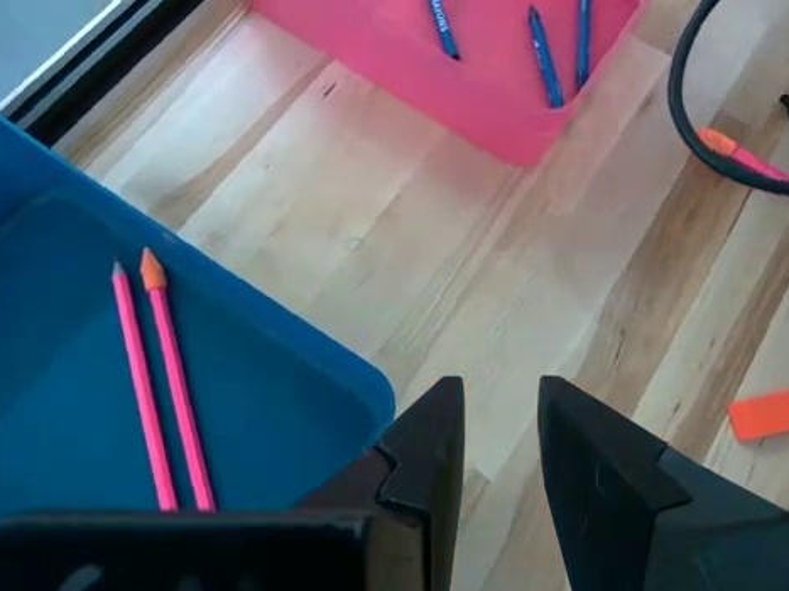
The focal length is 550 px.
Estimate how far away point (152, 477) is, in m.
0.271
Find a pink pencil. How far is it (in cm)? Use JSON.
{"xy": [127, 314], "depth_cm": 29.0}
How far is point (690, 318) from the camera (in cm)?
31.4
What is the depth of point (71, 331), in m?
0.289
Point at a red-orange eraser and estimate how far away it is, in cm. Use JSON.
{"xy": [781, 412], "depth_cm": 30.0}
